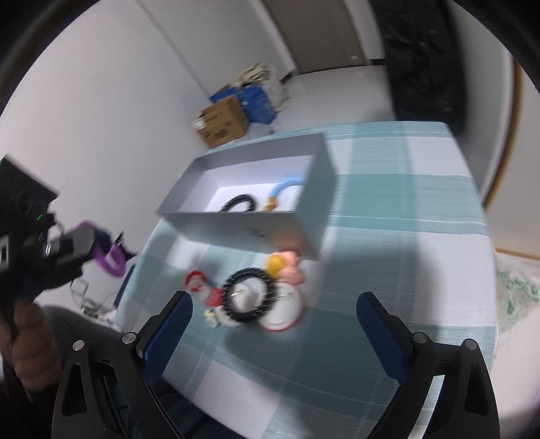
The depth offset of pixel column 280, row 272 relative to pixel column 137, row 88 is -56.6 cm.
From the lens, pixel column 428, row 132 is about 19.3 cm away.
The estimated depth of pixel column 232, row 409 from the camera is 11.9 cm.
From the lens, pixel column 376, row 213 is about 17.1 cm away.
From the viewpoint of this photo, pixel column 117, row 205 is 81.6 cm away.
